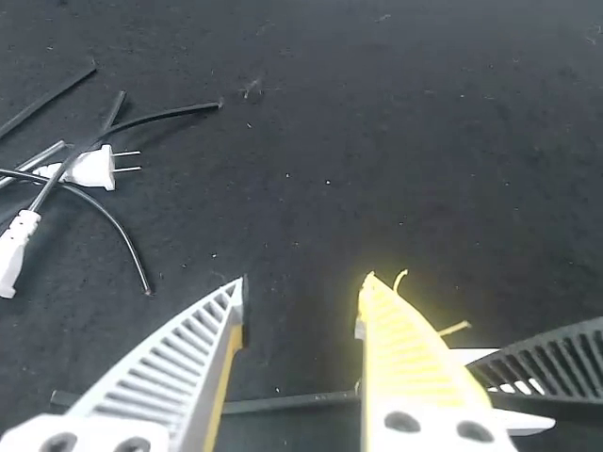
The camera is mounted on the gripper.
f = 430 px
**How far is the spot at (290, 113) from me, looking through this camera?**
275 mm

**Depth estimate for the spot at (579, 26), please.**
348 mm

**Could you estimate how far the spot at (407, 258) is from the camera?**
216 mm

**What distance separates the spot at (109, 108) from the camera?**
267 mm

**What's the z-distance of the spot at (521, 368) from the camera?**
112 mm

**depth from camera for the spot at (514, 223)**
232 mm

